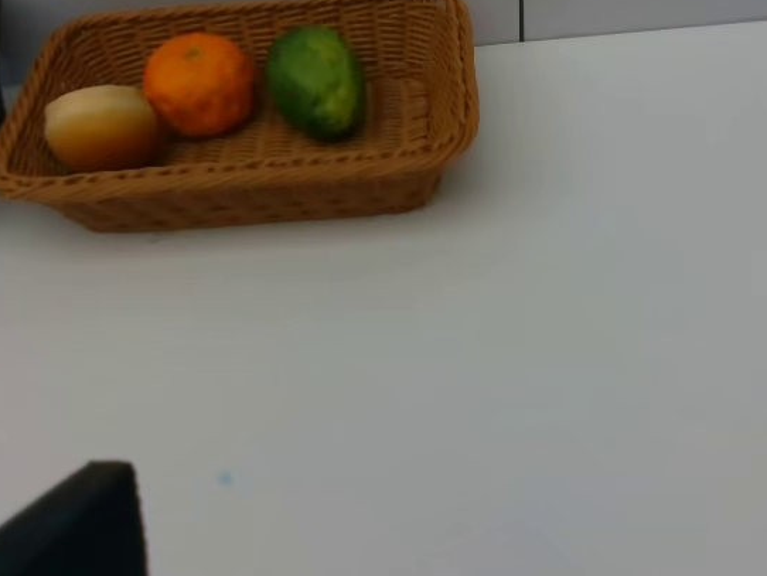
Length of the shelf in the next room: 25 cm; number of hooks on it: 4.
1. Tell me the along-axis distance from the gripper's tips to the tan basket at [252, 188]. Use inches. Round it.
15 inches
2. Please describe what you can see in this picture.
A woven basket sits on a pale, mostly empty tabletop, near the top left of the view. It holds three food-like items: a bread-roll-shaped one, one that looks like a mandarin, and a rounded green one. A dark, blurry shape, probably part of the gripper, pokes in at the lower left corner.
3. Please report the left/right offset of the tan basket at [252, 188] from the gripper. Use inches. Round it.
4 inches to the left
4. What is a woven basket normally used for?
It is normally used for holding or carrying things such as fruit and bread.
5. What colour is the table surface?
The table surface is white or very light grey.
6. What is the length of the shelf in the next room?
The shelf in the next room is 25 cm long.
